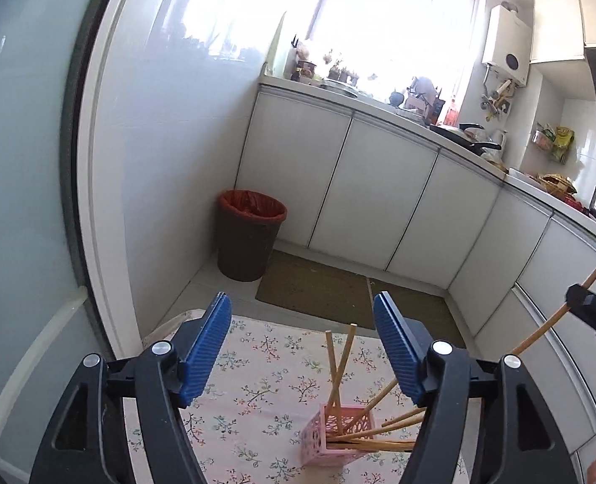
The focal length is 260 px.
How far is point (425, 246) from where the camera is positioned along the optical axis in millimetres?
1150

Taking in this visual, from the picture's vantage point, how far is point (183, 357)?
0.070 meters

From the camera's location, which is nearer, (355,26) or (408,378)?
(408,378)

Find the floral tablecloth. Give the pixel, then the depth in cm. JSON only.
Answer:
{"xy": [258, 382], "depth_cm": 39.7}

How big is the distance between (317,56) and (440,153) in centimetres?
96.6

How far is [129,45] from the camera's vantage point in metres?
0.150

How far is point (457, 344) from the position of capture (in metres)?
0.981

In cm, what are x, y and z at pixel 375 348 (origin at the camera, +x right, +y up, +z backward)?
(17.0, -23.6, -52.1)

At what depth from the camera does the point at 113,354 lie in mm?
287

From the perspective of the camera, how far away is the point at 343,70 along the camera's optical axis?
1.332 meters

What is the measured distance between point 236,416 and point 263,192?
3.082ft

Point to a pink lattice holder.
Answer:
[326,437]

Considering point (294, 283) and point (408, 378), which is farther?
point (294, 283)

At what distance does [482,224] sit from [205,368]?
4.478ft

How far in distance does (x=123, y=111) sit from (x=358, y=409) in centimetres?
46.0

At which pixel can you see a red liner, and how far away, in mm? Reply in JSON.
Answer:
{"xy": [254, 204], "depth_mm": 1072}

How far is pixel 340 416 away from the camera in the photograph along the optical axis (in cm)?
29.2

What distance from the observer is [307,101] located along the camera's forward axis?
0.925 metres

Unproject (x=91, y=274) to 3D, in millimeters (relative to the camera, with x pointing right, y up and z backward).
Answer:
(-232, -39, -221)

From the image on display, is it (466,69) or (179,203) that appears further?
(466,69)
